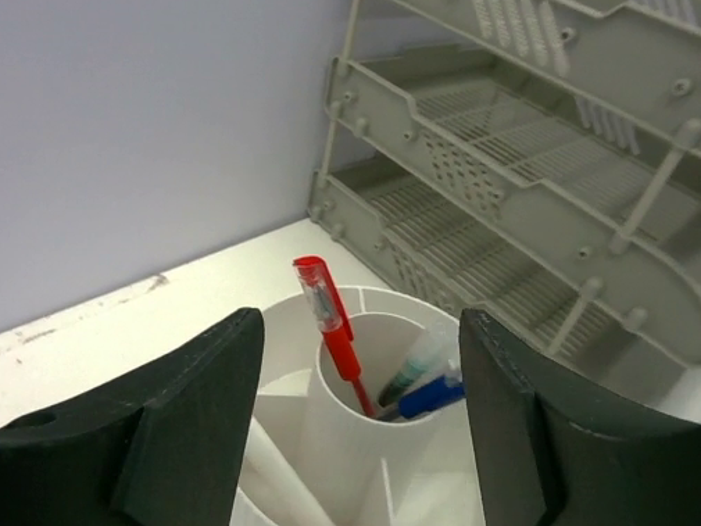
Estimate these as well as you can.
Tell me how far into the scene the spot at pixel [128, 54] sits, measured from the camera. Give it in cm. 30.7
What's the z-distance of the spot at pixel [125, 135] from the camera in cm? 33.5
i need the depth for the spot at pixel [206, 379]
Give it in cm. 10.6
Is the separation between the spot at pixel [331, 378] and the camera under 38 cm? Answer yes or no. yes
